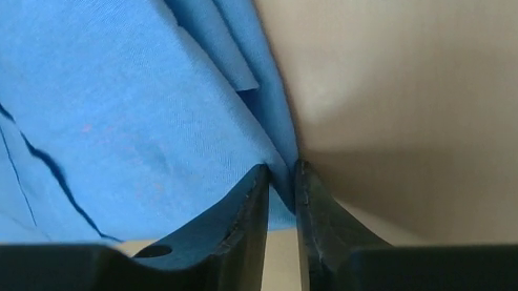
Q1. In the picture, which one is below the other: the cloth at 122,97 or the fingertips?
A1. The fingertips.

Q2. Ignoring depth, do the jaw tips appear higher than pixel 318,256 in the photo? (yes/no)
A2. Yes.

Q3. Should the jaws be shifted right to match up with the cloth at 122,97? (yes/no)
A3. no

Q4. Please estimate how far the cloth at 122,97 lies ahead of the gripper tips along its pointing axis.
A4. Roughly 3.0 centimetres.

